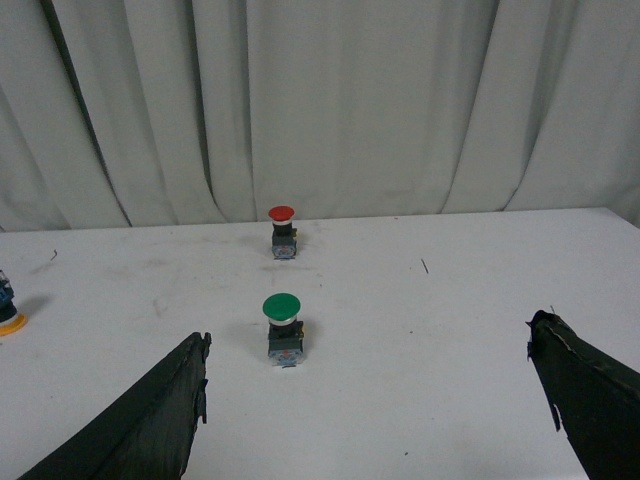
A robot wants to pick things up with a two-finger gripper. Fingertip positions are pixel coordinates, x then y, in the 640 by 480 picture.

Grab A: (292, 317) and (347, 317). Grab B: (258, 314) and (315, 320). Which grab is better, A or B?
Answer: B

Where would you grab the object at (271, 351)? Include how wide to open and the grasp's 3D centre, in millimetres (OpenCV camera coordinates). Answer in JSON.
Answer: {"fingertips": [[255, 326], [311, 327]], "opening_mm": 61, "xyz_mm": [-41, 89, 435]}

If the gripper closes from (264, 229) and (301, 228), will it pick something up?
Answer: Yes

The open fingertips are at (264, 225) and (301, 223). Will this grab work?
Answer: Yes

